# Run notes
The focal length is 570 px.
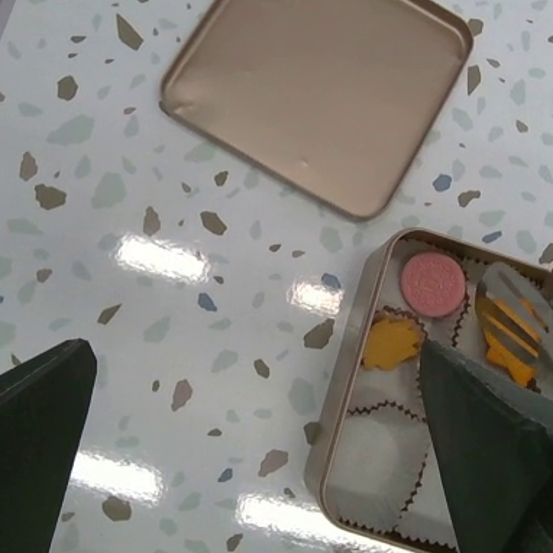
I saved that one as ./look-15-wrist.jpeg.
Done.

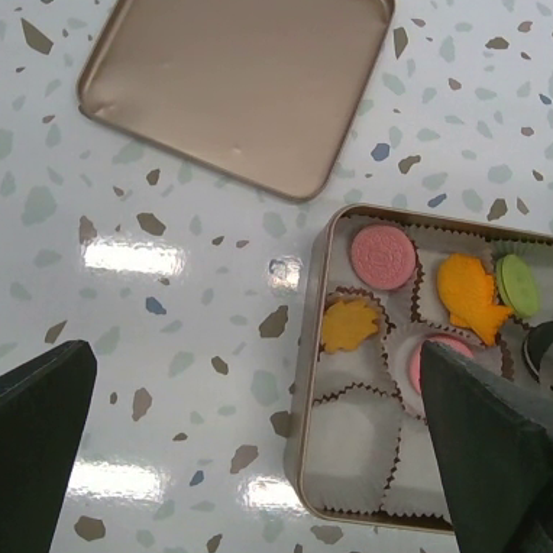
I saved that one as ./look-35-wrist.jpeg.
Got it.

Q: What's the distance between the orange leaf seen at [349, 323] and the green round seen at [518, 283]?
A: 118 mm
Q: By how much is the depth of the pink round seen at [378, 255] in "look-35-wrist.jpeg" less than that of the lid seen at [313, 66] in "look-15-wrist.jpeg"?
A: 55 mm
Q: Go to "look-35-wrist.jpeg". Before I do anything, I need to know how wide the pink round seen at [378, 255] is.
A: 42 mm
